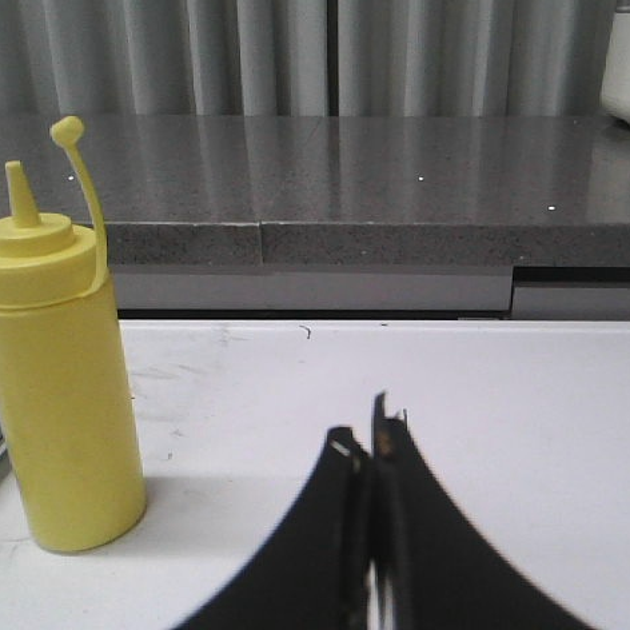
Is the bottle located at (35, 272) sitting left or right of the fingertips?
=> Left, no doubt.
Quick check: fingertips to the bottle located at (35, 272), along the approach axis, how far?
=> 177 mm.
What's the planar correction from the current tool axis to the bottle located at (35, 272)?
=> Shift 146 mm to the left and 23 mm down.
